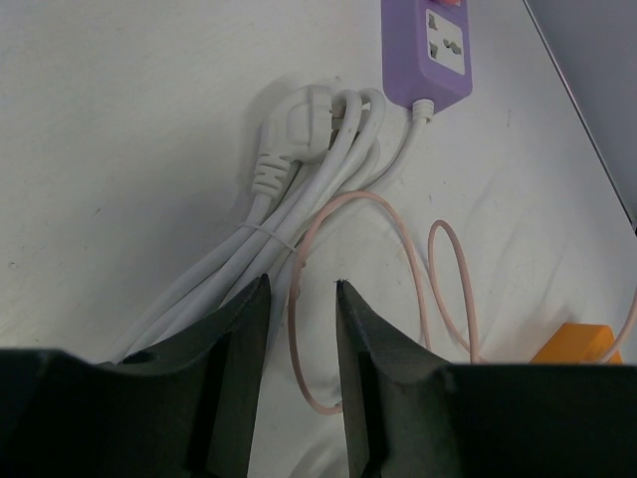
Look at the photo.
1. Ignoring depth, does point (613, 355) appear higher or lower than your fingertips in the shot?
Lower
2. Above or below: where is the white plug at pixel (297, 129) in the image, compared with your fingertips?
Above
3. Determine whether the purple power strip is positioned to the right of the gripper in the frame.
Yes
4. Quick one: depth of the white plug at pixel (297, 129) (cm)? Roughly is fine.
17
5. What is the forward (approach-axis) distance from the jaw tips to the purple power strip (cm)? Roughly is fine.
16
